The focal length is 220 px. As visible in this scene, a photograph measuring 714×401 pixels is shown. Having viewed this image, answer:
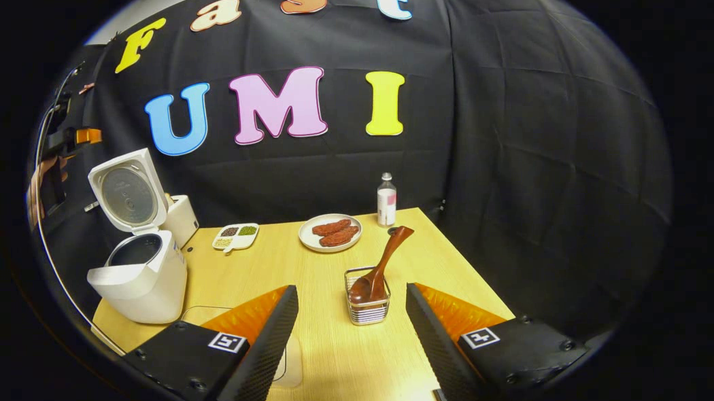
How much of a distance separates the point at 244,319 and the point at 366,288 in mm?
306

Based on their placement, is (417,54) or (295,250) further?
(417,54)

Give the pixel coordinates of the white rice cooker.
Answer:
(141, 276)

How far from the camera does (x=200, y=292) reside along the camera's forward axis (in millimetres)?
403

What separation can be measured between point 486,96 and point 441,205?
65.4cm

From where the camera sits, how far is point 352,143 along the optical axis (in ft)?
2.732

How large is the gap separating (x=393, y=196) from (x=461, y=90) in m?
0.689

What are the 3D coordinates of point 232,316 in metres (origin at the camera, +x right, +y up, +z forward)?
(-0.068, -0.075, 0.090)

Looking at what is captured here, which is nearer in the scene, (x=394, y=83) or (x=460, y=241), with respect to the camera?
(x=394, y=83)

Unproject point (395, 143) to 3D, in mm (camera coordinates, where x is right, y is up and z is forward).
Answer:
(163, 272, 879)

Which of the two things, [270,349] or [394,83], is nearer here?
[270,349]

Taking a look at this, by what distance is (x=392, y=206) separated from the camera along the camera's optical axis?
691 millimetres

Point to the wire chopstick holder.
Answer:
(368,306)

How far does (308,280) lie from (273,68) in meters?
0.817

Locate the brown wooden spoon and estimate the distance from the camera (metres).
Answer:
(382, 266), 0.384 metres

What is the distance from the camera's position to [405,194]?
984mm

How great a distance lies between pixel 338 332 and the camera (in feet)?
1.127

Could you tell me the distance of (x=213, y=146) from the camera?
0.683 m

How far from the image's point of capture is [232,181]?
0.761 m

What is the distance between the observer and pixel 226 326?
0.079 meters
